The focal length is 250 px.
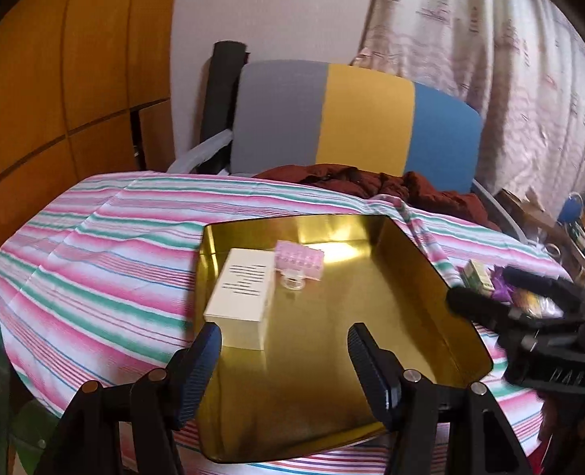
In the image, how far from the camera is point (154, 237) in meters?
0.356

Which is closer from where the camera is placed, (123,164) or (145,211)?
(145,211)

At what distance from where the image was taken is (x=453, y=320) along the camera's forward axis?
0.231 meters

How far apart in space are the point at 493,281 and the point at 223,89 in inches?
48.06

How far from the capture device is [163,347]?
21.4cm

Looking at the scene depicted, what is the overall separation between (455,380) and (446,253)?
0.860ft

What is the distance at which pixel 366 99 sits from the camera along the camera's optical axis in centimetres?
86.8

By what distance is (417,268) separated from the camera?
29.9 cm

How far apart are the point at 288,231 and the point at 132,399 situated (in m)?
0.302

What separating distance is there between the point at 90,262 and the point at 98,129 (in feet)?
2.528

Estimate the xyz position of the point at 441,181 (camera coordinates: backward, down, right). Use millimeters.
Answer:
(-942, -266, 666)

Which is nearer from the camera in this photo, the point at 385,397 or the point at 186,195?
the point at 385,397

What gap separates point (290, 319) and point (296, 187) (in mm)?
335

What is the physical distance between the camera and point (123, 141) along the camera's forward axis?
869mm

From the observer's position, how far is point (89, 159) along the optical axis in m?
0.685

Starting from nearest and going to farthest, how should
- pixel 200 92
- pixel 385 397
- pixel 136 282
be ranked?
pixel 385 397
pixel 136 282
pixel 200 92

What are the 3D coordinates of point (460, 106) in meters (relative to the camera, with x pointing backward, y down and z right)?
(-0.815, -0.618, 0.764)

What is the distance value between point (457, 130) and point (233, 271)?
3.720 ft

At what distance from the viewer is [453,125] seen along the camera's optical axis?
843mm

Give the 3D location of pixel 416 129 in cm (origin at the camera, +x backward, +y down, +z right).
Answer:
(-87.7, -46.4, 52.1)

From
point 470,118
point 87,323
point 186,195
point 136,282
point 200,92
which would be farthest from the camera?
point 200,92

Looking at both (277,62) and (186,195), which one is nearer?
(186,195)

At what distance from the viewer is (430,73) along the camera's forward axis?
881mm
